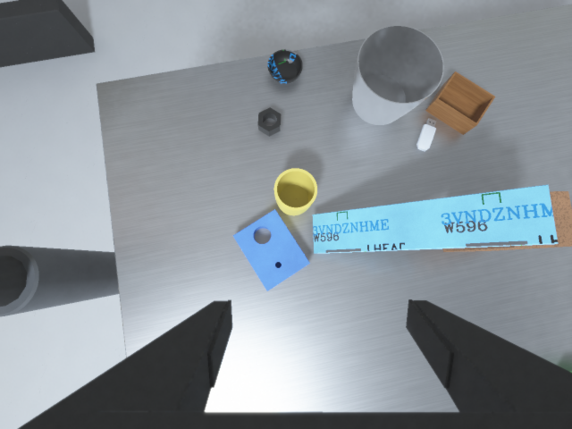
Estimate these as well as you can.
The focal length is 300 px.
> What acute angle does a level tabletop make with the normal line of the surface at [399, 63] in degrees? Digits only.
10
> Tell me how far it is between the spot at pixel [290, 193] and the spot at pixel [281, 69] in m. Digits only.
0.19
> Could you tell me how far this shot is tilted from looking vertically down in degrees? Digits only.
9
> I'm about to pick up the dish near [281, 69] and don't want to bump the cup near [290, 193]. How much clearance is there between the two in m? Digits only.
0.15
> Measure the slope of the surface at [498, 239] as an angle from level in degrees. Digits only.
37
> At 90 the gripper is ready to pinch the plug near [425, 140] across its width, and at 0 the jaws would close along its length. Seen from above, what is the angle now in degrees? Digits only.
68
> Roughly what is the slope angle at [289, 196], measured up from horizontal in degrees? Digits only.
0
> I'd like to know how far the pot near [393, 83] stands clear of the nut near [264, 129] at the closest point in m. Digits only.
0.11
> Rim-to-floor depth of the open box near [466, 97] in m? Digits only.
0.03
